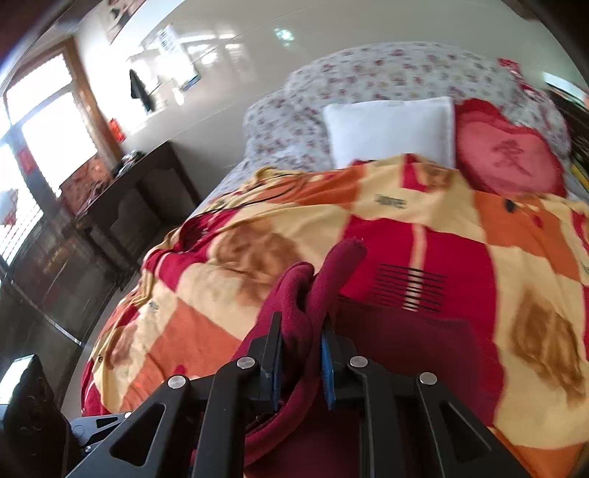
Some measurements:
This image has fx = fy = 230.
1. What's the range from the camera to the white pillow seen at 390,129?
roughly 517 millimeters
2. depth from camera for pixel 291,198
roughly 441 millimeters
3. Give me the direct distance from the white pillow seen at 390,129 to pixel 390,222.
roughly 364 millimeters
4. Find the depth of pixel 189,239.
roughly 557 millimeters
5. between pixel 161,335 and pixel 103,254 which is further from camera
pixel 103,254
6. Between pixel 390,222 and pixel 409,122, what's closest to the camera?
pixel 390,222
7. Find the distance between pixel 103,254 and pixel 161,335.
roughly 2054 millimeters
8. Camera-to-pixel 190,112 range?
roughly 1160 millimeters
